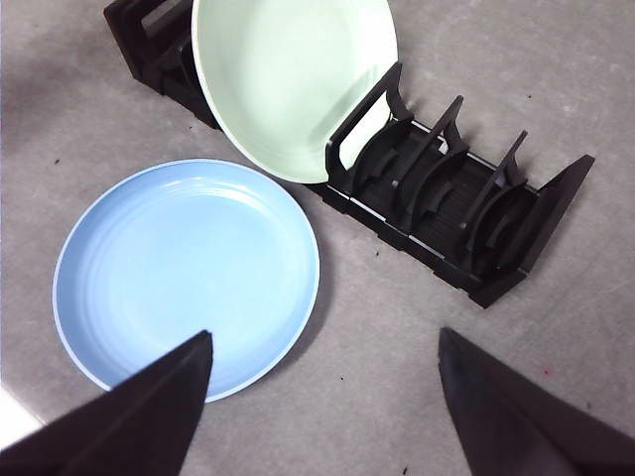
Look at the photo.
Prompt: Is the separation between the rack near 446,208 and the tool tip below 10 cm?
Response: no

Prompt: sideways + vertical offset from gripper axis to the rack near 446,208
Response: right by 10.7 cm, down by 4.8 cm

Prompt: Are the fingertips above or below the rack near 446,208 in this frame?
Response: below

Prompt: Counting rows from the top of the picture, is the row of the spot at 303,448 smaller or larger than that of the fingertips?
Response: larger

